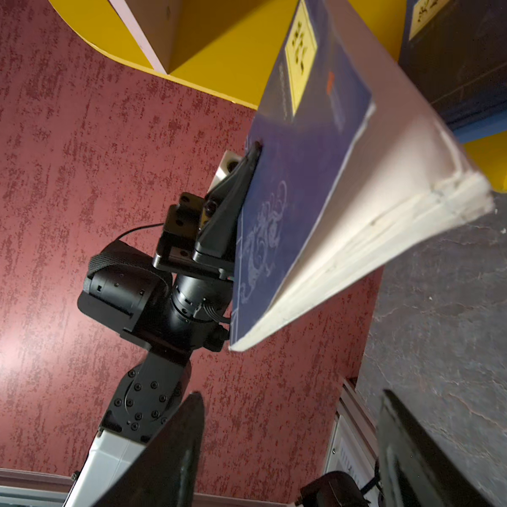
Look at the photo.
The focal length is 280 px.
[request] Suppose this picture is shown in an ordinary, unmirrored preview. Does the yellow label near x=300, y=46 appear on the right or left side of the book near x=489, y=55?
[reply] Left.
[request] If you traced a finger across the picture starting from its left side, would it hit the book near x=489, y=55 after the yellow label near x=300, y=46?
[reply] Yes.
